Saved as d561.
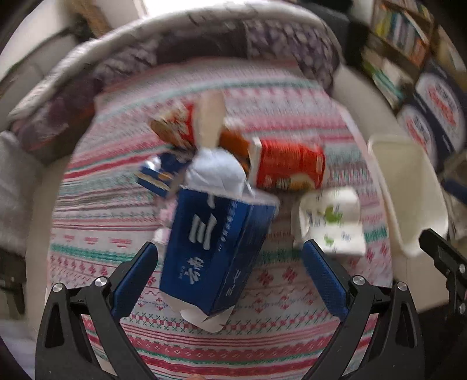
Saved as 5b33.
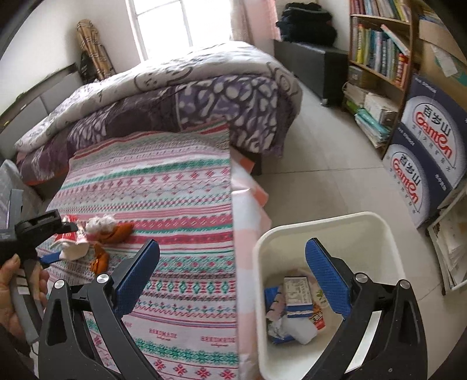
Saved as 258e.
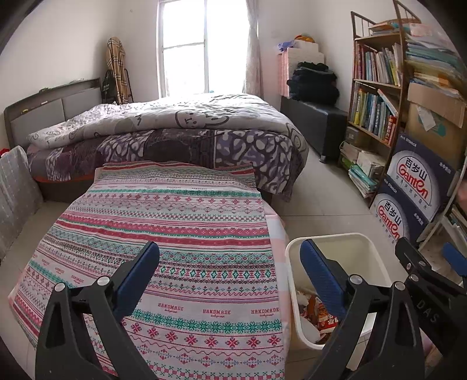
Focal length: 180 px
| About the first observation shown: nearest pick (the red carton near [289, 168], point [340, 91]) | the red carton near [289, 168] |
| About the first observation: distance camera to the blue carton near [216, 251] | 13 cm |
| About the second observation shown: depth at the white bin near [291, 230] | 24 cm |
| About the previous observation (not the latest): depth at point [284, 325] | 27 cm |
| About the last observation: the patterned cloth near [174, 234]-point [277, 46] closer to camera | the patterned cloth near [174, 234] |
